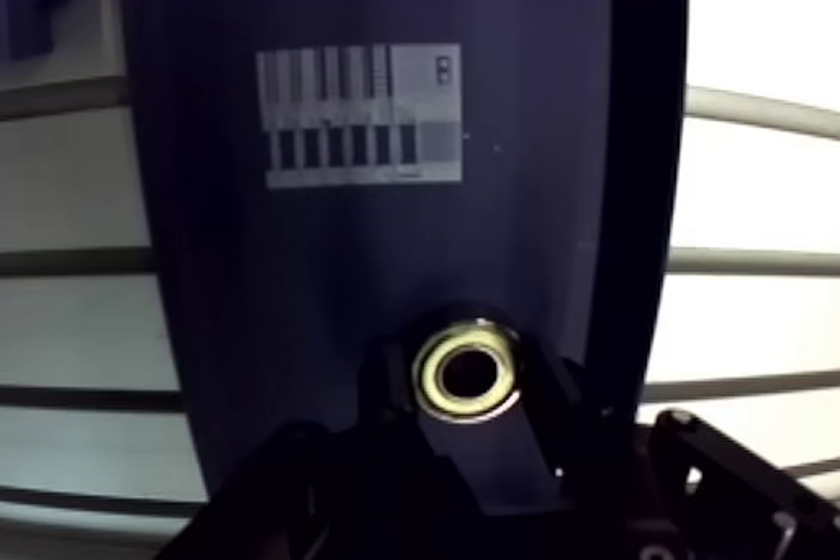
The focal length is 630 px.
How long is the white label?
5.0 cm

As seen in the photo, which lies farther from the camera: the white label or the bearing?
The bearing

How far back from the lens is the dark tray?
17.0 cm

